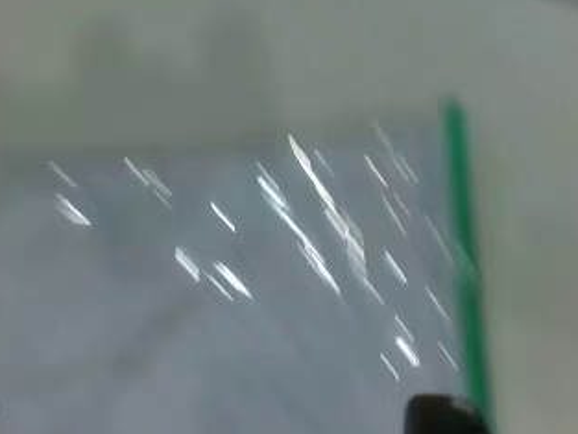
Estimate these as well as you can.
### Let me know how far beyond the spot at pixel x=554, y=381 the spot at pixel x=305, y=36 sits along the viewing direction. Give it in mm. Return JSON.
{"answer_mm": 93}

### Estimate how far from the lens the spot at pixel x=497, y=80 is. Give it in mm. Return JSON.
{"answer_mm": 548}

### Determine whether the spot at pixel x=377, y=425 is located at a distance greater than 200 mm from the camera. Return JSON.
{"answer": true}

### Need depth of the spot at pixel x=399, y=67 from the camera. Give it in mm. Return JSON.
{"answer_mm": 556}

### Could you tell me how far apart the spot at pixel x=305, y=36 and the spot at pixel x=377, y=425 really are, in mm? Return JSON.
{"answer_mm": 205}

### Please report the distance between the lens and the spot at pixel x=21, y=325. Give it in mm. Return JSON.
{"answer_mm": 504}

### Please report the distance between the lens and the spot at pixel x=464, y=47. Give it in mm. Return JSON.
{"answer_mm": 559}

